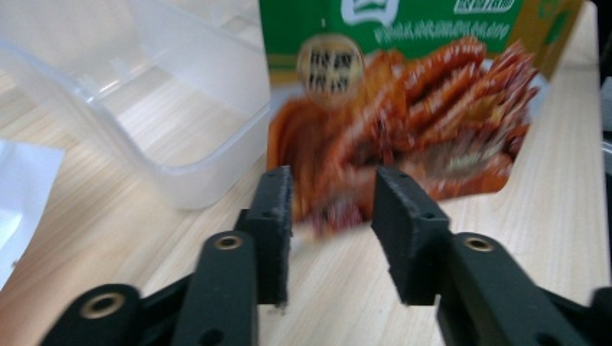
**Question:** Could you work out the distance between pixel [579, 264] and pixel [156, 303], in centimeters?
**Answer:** 22.6 cm.

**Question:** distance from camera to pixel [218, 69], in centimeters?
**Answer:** 21.1 cm.

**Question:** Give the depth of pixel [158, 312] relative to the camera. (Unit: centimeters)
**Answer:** 6.3 cm.

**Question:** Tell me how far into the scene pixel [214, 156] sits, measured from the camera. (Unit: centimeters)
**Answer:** 14.1 cm.

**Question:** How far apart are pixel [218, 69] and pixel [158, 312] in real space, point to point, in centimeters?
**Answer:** 18.0 cm.

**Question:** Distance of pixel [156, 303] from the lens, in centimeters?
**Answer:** 6.3 cm.

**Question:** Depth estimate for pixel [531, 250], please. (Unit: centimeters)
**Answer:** 18.5 cm.

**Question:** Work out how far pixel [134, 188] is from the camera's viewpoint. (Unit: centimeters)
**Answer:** 18.6 cm.

